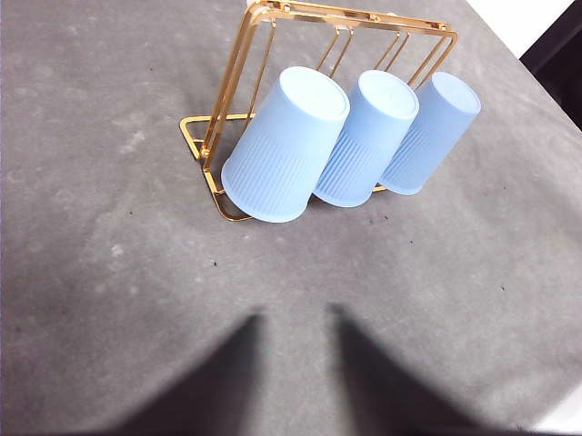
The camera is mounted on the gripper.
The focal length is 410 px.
Operator: Can you tell if the surface at (55, 46) is closer to the camera than the surface at (125, 203)? True or false?
Robot: False.
Operator: Can you tell if the surface at (190, 239) is closer to the camera than the surface at (165, 27)? True or false?
Robot: True.
Operator: Can you tell if the surface at (225, 317) is closer to the camera than the surface at (503, 403)? True or false?
Robot: True.
Operator: Can you tell how far the surface at (242, 419) is from the camera?
Robot: 88 millimeters, roughly.
